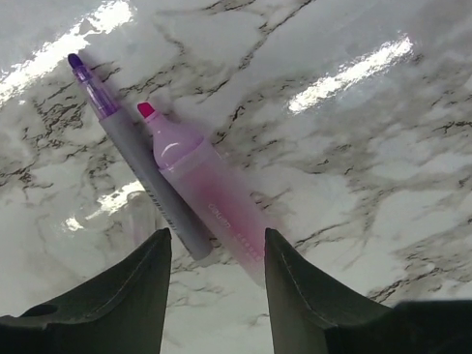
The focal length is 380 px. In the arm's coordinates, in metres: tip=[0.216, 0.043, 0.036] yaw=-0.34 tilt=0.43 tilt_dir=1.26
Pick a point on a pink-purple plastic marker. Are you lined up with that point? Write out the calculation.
Pink-purple plastic marker: pixel (190, 163)
Spot straight below the gripper: (218, 220)
Gap right in the picture ≈ -0.011 m
Gap up in the picture ≈ 0.026 m
Picture right, in the arm's axes = (cos(yaw), sin(yaw)) = (cos(-0.34), sin(-0.34)) = (0.943, -0.333)
Picture up, in the arm's axes = (-sin(yaw), cos(yaw)) = (0.333, 0.943)
Move = gap right * picture right + gap up * picture up = -0.011 * (0.943, -0.333) + 0.026 * (0.333, 0.943) = (-0.002, 0.028) m
New position = tip + move = (0.216, 0.043) + (-0.002, 0.028) = (0.214, 0.071) m
Length of the move = sqrt((-0.002)^2 + 0.028^2) = 0.028 m
Lined up (within 0.02 m)? 0.028 >= 0.02, so no
